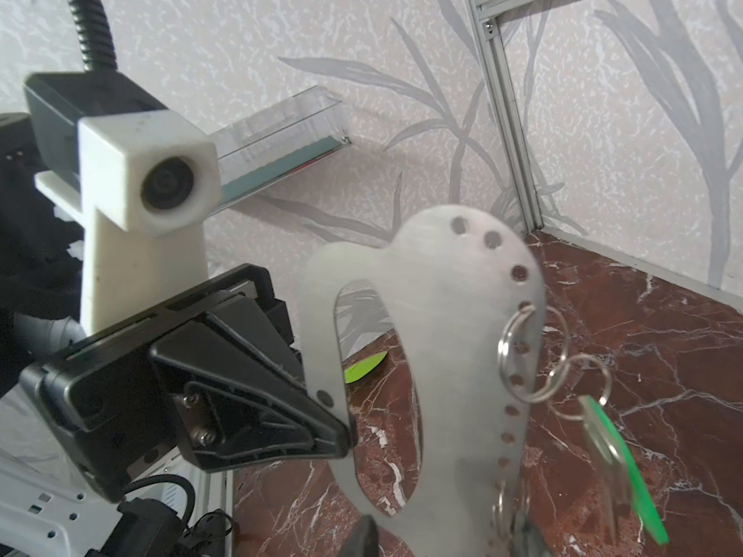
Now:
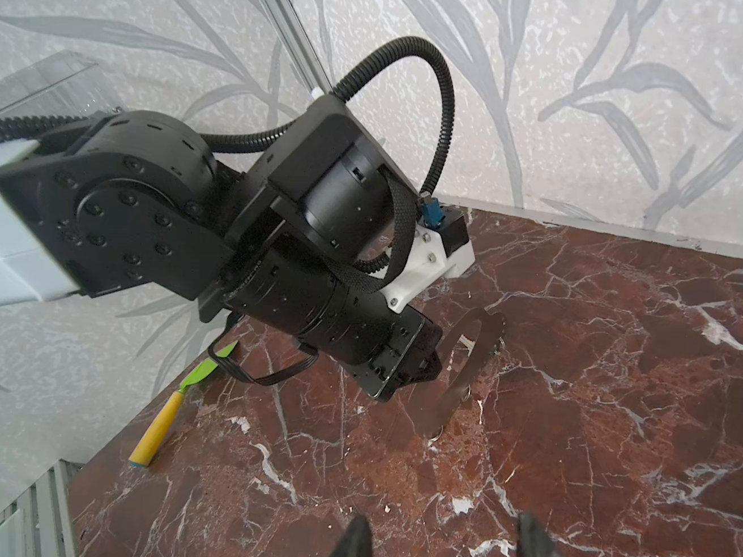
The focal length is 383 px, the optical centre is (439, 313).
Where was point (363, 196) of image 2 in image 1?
moved
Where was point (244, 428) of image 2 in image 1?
[382, 442]
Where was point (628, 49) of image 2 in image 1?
out of view
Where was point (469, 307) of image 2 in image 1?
[638, 393]
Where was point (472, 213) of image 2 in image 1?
[652, 281]
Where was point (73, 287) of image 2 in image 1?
moved
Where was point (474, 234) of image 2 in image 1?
[652, 306]
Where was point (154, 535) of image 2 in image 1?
[293, 514]
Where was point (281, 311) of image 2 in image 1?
moved
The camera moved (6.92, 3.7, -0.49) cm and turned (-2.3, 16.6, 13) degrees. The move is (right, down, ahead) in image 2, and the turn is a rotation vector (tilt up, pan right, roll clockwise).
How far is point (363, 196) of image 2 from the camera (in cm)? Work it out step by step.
Same point in image 1: it moved, so can't triangulate
Depth ≈ 20.7 cm
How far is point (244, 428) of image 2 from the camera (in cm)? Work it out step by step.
Same point in image 1: (382, 442)
Lens distortion: small, but non-square pixels can throw off triangulation
Depth ≈ 52.5 cm
